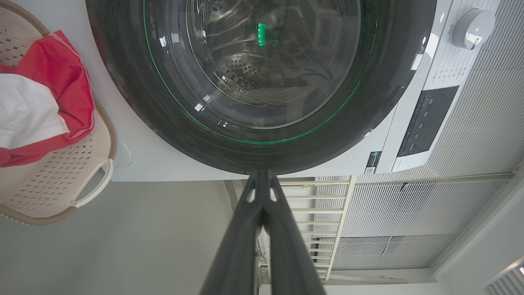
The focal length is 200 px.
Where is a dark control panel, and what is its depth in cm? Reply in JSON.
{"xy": [428, 121], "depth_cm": 38.4}
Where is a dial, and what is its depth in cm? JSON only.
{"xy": [475, 22], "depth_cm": 27.0}
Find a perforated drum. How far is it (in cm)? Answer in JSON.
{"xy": [245, 73], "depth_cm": 36.7}
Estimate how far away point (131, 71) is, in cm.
30.1
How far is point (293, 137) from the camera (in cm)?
37.2
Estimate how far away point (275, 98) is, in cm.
37.7
